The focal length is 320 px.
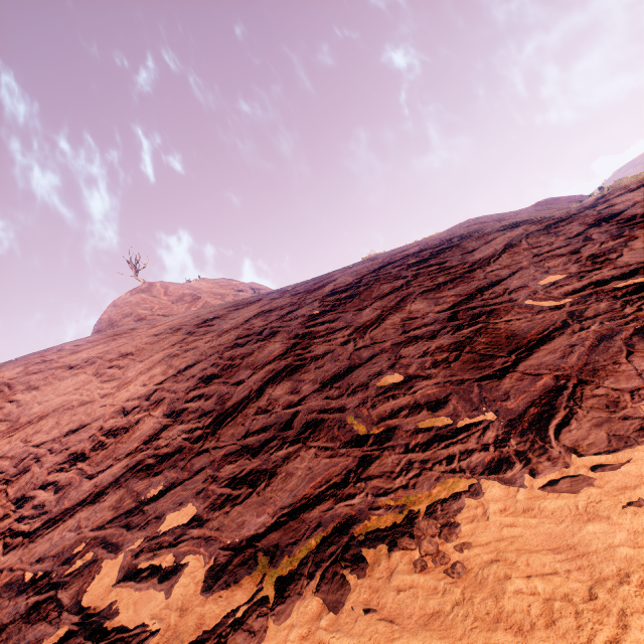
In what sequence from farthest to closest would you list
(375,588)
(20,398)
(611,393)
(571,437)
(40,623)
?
(20,398) > (40,623) > (611,393) > (571,437) > (375,588)

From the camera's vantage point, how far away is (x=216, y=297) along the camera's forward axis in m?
27.0

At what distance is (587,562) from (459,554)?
2.04 feet

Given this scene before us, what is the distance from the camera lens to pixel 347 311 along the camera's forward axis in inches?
289

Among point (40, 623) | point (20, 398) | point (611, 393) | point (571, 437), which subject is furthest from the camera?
point (20, 398)

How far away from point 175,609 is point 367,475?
1.82 m

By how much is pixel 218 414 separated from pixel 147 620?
135 inches

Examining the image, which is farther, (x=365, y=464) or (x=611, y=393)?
(x=365, y=464)

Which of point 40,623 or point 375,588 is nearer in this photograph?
point 375,588

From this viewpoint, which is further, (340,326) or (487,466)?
(340,326)

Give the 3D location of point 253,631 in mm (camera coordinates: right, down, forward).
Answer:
(-431, 1933, 2012)

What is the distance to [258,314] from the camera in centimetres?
994

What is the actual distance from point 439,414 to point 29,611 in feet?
15.5

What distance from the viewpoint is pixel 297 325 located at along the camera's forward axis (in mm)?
7859

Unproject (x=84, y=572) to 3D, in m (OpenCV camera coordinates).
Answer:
(-2.65, 2.78, 3.58)

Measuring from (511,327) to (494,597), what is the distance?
134 inches

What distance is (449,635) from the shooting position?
1.44m

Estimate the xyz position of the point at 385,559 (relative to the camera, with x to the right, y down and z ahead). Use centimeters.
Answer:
(41, 153, 207)

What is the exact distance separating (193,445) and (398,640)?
15.0 feet

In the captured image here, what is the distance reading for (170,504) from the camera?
4.09 metres

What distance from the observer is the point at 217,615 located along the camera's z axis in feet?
7.42

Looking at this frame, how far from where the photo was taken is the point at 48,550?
437cm

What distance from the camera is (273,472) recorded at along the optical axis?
376 cm
